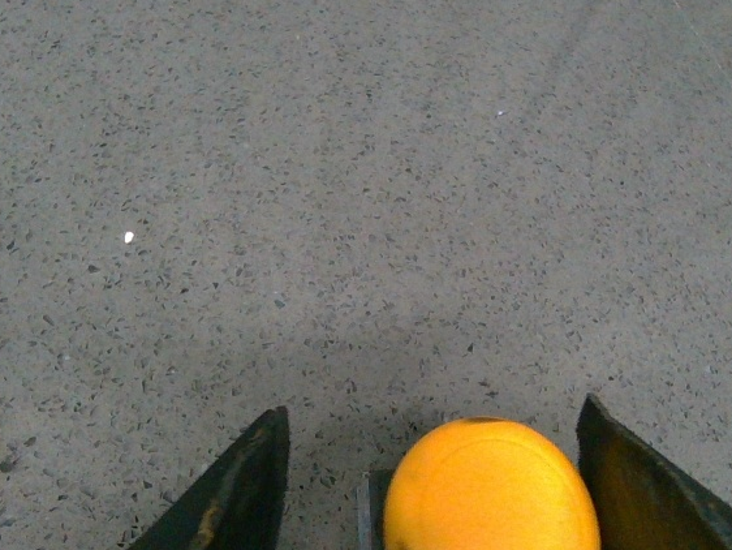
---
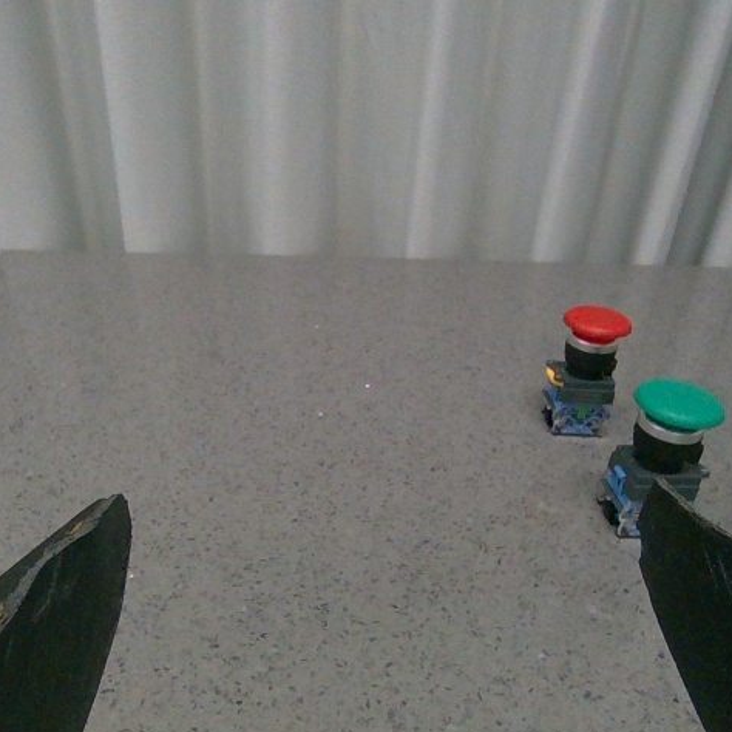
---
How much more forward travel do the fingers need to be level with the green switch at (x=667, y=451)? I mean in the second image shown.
152 mm
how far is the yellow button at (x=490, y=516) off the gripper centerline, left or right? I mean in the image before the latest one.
right 9 mm
